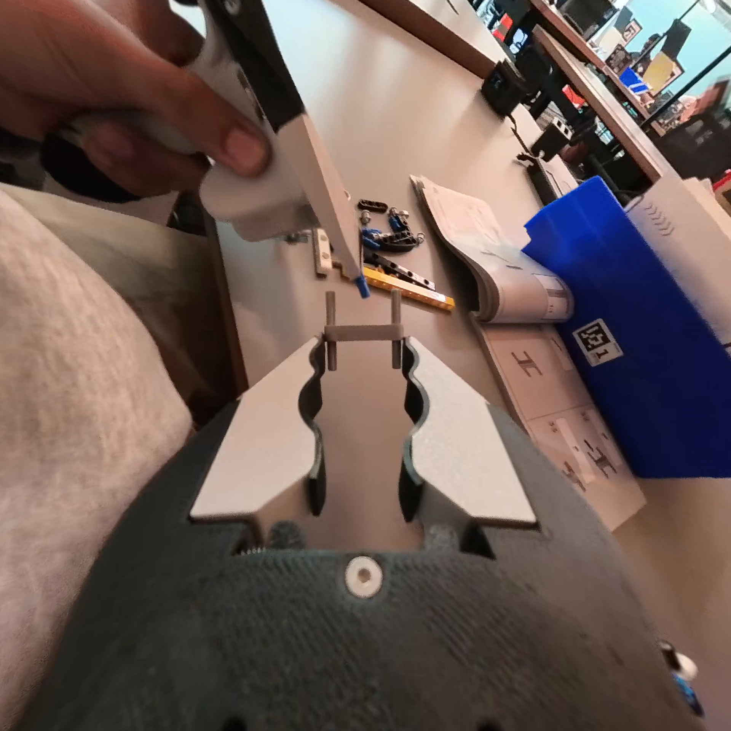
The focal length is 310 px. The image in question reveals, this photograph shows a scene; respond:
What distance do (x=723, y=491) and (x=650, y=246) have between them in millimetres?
329

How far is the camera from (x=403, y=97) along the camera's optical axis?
413mm

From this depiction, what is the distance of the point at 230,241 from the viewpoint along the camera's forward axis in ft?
0.618

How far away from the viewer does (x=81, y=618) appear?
48mm

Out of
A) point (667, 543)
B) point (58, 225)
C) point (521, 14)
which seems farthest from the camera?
point (521, 14)

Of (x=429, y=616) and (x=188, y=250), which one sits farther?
(x=188, y=250)

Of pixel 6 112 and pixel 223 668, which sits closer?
pixel 223 668

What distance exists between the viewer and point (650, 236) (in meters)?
0.263

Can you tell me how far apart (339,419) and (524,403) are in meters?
0.167

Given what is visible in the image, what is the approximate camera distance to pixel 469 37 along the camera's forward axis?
24.71 inches

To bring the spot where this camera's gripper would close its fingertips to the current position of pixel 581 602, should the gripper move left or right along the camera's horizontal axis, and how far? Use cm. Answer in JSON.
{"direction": "right", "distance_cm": 3.5}

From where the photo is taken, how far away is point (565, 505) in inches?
2.55

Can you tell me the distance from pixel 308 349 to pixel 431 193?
0.275 meters

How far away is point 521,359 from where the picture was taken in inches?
10.89

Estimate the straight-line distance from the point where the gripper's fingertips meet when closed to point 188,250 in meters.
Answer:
0.171

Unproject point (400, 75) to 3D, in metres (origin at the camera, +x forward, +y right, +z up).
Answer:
(0.442, 0.051, 0.418)

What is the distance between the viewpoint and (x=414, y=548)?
0.162m

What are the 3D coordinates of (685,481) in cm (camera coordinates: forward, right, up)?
(33.2, 34.6, -12.6)

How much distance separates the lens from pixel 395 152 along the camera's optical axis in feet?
1.109

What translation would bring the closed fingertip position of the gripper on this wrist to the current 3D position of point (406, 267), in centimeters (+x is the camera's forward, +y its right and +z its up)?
(10.9, 3.5, 7.0)

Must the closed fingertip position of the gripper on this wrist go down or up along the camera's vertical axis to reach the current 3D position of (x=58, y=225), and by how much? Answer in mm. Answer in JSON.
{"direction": "up", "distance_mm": 77}

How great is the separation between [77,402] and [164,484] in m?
0.039

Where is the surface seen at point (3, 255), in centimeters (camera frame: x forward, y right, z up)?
(7.6, -8.9, 2.7)

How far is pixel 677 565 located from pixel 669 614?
0.165 ft

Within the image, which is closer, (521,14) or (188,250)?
(188,250)

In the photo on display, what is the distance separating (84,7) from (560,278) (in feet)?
1.224

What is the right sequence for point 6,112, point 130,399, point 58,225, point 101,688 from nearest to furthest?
1. point 101,688
2. point 130,399
3. point 6,112
4. point 58,225
